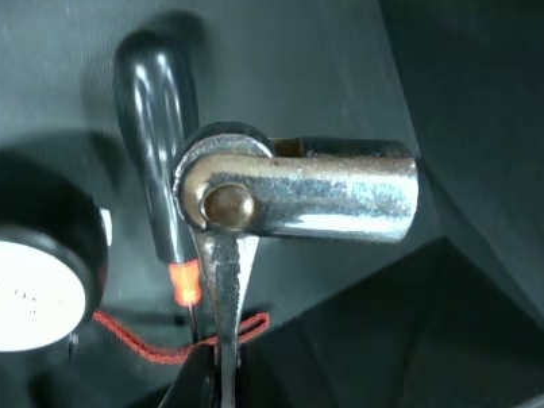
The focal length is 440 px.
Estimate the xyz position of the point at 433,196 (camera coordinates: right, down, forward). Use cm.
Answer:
(6.7, -0.3, 18.9)

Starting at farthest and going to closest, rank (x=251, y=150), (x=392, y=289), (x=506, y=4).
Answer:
(x=392, y=289)
(x=506, y=4)
(x=251, y=150)

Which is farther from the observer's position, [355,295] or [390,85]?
[355,295]

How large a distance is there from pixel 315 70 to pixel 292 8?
0.070ft

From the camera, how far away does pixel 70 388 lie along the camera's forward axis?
18.9cm

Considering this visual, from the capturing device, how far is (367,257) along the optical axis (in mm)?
199

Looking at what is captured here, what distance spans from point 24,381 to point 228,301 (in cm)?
15.5

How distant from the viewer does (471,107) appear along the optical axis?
0.407 feet

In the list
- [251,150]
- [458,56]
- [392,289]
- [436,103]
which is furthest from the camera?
[392,289]

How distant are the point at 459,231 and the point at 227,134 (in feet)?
0.477

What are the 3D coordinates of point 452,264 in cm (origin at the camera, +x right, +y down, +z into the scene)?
(7.6, 2.6, 19.3)

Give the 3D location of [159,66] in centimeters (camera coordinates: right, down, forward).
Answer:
(-3.0, -3.7, 11.6)

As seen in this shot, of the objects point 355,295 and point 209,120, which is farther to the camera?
point 355,295

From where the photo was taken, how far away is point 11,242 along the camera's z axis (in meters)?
0.106

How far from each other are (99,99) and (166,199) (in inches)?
1.45

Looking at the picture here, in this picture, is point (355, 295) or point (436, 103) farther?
point (355, 295)

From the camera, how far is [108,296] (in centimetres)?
17.0

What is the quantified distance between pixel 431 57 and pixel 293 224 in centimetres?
8.8

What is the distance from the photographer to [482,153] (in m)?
0.132

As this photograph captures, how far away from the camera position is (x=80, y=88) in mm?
127

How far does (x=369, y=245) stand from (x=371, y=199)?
134 millimetres

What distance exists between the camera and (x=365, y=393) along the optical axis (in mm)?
168

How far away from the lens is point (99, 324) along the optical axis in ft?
0.579
